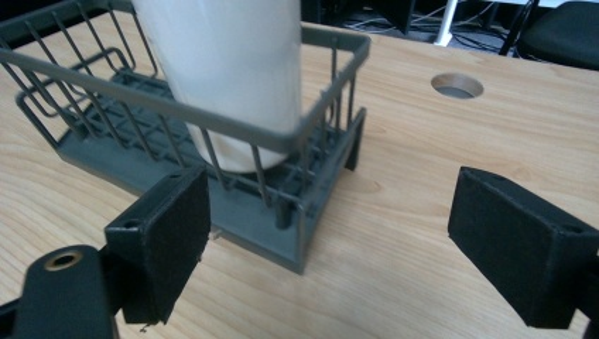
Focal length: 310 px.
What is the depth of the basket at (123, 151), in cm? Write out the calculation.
Actual size ≈ 25.1 cm
Edges: (21, 109), (358, 157)
Size in the image = √((358 - 21)² + (157 - 109)²) = 340 px
Depth = focal length · actual size / size in the image = 310 · 25.1 / 340 = 22.9 cm
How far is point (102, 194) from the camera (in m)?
0.231
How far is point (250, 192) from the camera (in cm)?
19.9
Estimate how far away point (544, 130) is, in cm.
26.1
